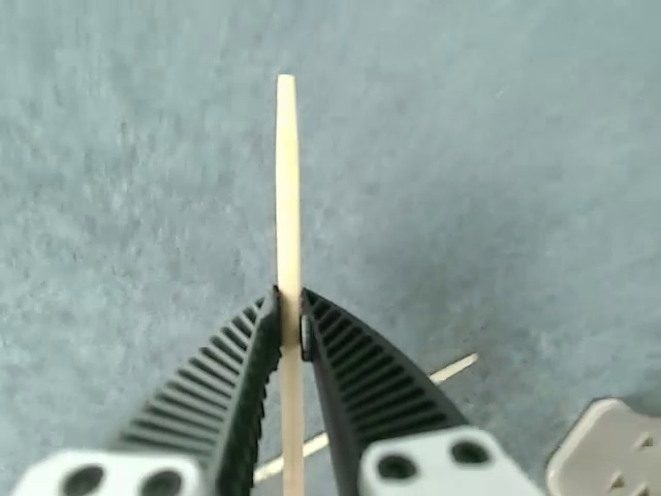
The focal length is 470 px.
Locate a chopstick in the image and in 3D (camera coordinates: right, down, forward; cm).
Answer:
[287, 195], at (-1.2, -1.5, 13.2)

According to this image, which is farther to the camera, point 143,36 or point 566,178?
point 566,178

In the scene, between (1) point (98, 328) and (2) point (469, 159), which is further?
(2) point (469, 159)

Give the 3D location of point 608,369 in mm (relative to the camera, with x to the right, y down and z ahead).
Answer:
(176, 75, 295)

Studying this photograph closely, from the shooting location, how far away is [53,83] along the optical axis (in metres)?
0.25

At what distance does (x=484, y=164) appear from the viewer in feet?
0.95

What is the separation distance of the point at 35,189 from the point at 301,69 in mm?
158

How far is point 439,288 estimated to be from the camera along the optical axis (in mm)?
280

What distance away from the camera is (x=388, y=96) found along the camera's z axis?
0.919 ft

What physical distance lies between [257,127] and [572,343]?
0.763ft

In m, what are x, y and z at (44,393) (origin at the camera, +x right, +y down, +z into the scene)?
(-0.147, 0.074, 0.242)

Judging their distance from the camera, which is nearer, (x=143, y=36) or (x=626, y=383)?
(x=143, y=36)

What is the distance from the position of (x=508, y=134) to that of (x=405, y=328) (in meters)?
0.14

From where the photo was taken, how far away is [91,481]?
71 mm

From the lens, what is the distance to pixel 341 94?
275mm

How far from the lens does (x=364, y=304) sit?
0.27 meters

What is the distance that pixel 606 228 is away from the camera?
0.30 m
